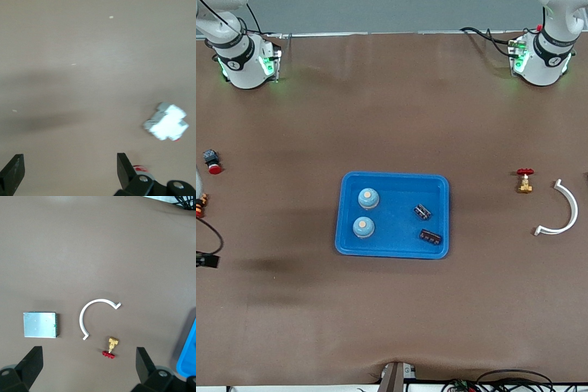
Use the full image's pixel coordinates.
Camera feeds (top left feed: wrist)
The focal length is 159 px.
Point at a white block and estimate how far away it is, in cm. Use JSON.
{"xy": [165, 121], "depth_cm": 34.7}
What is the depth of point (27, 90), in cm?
34.8
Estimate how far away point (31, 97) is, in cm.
35.1
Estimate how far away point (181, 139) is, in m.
0.396
